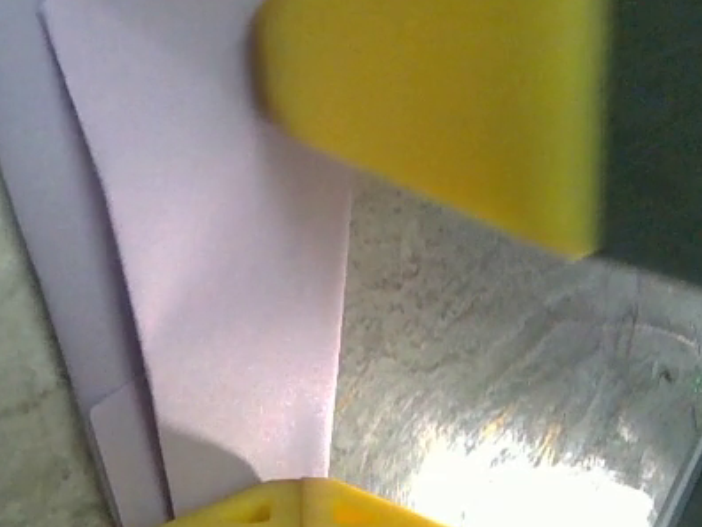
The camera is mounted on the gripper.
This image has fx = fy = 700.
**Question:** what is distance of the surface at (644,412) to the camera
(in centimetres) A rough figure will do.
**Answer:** Roughly 22 centimetres.

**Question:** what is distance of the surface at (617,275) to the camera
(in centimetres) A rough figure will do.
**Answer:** Roughly 19 centimetres.

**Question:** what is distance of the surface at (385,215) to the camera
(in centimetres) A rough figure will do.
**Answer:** Roughly 11 centimetres.

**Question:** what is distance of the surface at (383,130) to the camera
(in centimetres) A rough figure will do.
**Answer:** Roughly 7 centimetres.

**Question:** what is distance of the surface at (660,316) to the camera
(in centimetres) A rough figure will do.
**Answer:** Roughly 22 centimetres.

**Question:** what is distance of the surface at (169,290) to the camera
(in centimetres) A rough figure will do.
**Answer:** Roughly 8 centimetres.

